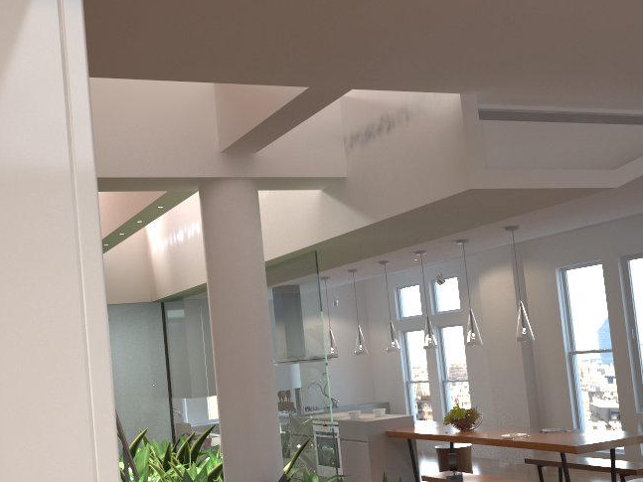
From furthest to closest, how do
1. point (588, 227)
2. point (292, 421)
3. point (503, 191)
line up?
point (588, 227) → point (292, 421) → point (503, 191)

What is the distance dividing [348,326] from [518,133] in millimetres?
10080

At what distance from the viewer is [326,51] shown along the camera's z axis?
333 cm

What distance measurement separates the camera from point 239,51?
3230 mm

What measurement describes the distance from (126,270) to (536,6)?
635 centimetres

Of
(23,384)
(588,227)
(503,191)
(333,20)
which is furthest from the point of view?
(588,227)

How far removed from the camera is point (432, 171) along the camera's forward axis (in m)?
4.30

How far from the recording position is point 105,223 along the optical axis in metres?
7.14

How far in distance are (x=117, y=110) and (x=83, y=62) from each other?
11.3 feet

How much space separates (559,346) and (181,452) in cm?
511

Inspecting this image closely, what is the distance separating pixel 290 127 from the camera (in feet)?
14.3

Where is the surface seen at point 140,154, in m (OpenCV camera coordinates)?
(-0.93, -0.44, 4.53)

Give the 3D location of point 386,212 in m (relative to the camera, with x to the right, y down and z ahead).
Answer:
(0.34, -0.15, 4.69)

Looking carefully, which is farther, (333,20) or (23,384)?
(333,20)

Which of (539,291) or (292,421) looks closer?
(292,421)

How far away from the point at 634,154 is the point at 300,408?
2754mm

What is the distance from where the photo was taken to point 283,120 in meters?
4.23

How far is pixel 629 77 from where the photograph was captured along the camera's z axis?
4113mm

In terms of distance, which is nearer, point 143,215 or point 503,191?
point 503,191

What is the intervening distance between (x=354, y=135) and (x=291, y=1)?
2165 millimetres

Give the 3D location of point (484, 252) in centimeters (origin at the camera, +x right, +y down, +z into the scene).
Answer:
(210, 16, 1146)

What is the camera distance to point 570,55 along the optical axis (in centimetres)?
370

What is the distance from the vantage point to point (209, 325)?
25.2 ft
